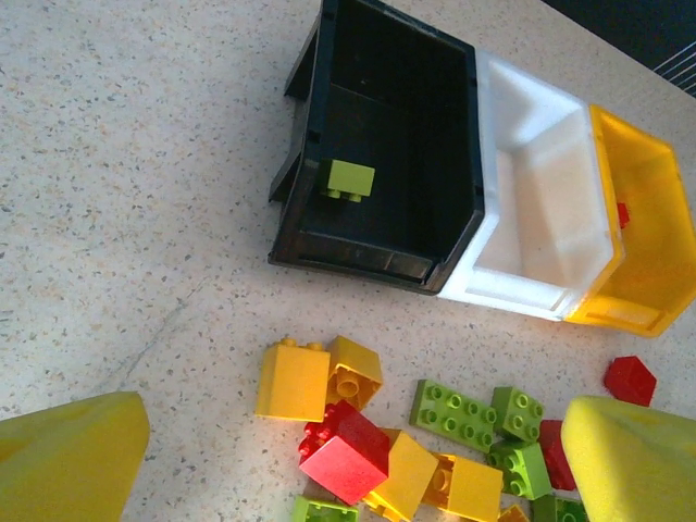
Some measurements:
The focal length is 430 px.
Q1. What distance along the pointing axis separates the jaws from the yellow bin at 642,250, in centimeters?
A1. 30

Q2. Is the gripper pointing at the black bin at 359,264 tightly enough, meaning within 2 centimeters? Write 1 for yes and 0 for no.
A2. 0

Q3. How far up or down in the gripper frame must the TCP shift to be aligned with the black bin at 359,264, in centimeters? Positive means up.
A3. -5

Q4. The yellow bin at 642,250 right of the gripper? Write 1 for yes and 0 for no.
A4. 1

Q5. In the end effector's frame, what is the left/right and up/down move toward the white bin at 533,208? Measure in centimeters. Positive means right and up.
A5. (+16, -6)

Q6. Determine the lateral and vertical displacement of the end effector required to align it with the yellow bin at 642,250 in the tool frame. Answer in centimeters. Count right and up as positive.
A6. (+28, -10)

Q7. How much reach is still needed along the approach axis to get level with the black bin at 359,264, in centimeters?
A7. 17

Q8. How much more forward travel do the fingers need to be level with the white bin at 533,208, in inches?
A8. 12

